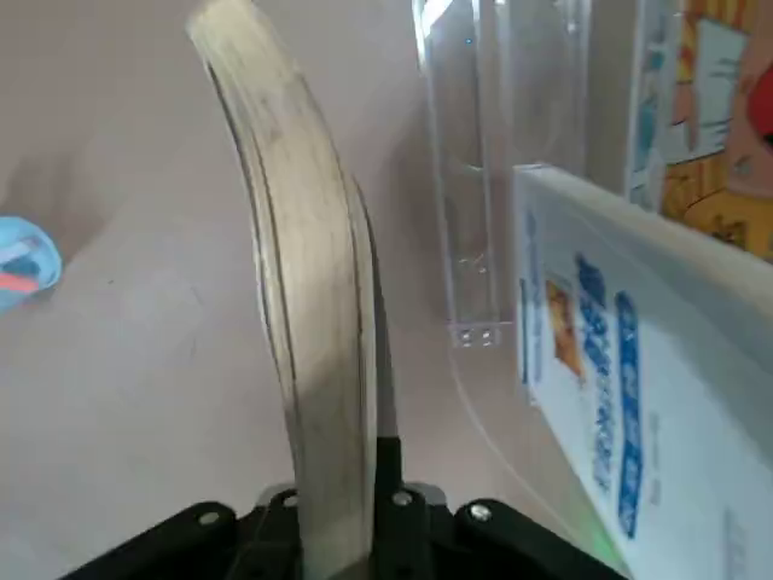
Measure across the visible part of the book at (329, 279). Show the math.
Actual span: about 2.5 cm
Opposite edges: (257, 295), (372, 271)
Span in pixels = sqrt((372 - 257)^2 + (295 - 271)^2) = 117 px
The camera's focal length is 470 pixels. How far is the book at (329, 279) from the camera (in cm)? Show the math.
Depth = focal length * actual span / span in pixels = 470 * 2.5 / 117 = 10.0 cm
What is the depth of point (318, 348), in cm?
9.4
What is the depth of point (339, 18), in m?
0.351
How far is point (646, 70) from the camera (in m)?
0.193
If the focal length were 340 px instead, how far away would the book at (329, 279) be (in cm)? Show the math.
Depth = focal length * actual span / span in pixels = 340 * 2.5 / 117 = 7.3 cm
